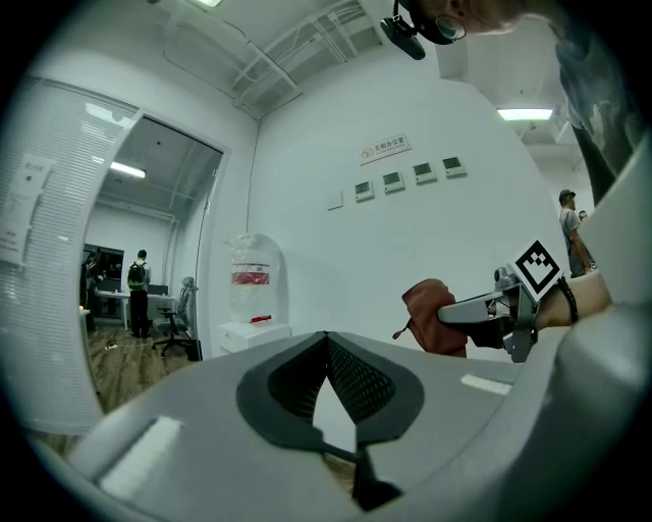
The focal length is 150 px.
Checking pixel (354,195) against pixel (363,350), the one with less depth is pixel (363,350).
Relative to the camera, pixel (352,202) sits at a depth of 689 mm.
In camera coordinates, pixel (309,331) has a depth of 732 mm.
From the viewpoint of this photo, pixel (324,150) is 833 mm away.
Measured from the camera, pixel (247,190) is 1277 mm away.
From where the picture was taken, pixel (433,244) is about 494 mm away.
